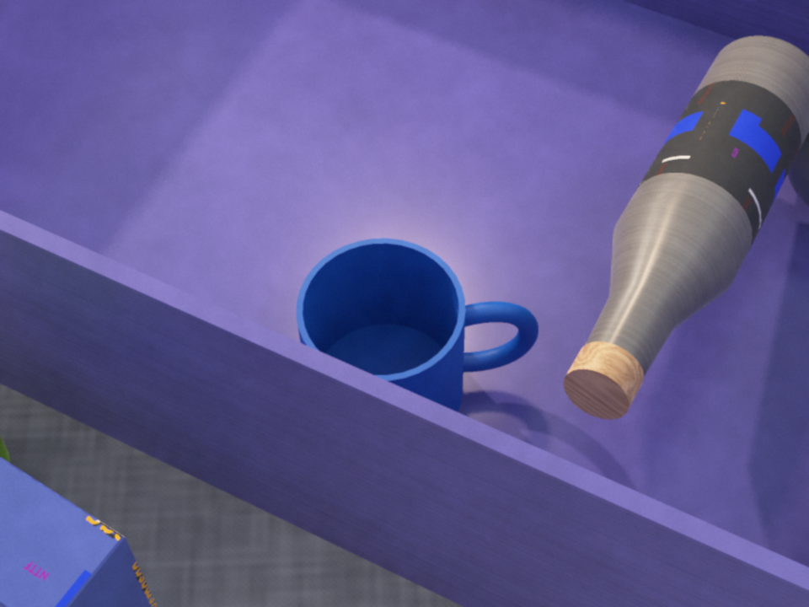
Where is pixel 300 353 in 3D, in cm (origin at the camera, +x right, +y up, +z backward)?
(-3.9, -1.9, -52.5)

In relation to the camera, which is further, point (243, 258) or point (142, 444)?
point (243, 258)

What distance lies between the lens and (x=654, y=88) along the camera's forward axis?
2.664 feet

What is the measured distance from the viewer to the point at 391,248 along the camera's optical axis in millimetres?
664

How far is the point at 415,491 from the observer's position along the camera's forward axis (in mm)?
566

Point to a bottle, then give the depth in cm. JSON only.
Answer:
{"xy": [694, 214], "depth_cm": 61.9}

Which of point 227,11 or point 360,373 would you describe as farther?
point 227,11

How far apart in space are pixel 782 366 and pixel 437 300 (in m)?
0.18

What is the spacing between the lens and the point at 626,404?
1.914 ft

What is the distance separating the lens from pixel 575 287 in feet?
2.42

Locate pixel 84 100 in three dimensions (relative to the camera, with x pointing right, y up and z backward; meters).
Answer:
(-0.188, 0.119, -0.815)

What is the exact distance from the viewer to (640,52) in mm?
828

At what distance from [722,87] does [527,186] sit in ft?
0.44

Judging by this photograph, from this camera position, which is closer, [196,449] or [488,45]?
[196,449]

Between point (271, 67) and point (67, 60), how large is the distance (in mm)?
123

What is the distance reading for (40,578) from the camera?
46.7cm

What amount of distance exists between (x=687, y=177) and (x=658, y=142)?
160 millimetres

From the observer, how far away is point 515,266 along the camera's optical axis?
74.6 cm
